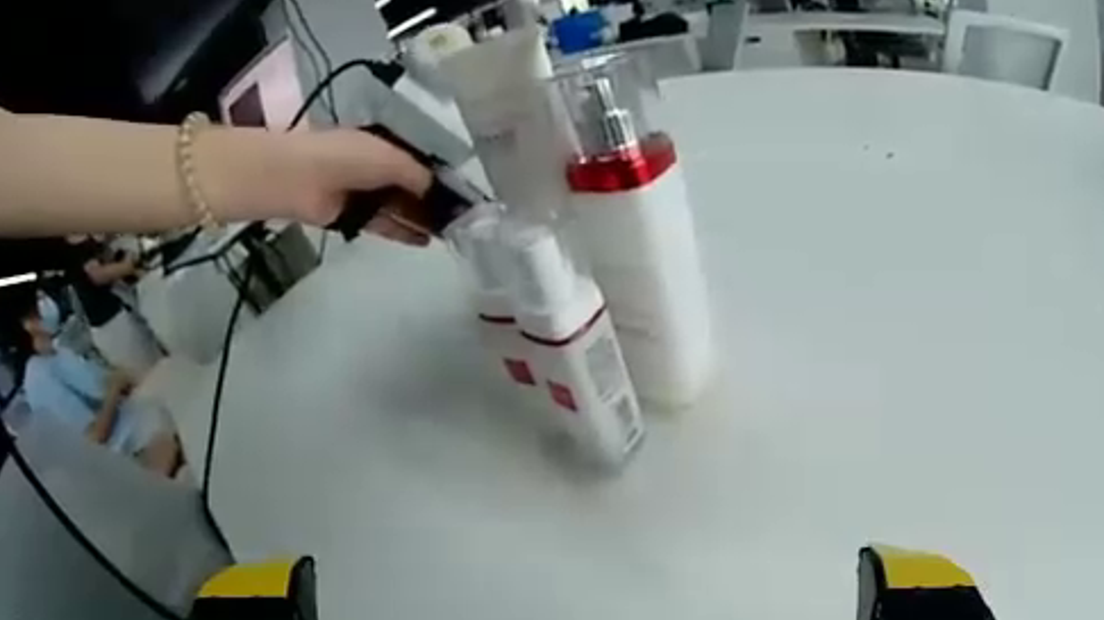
Along the camera's viewing axis, the small bottle @ column 564, row 323 is one hundred seventy-one millimetres out.
The width across the small bottle @ column 564, row 323 works out to thirty millimetres.
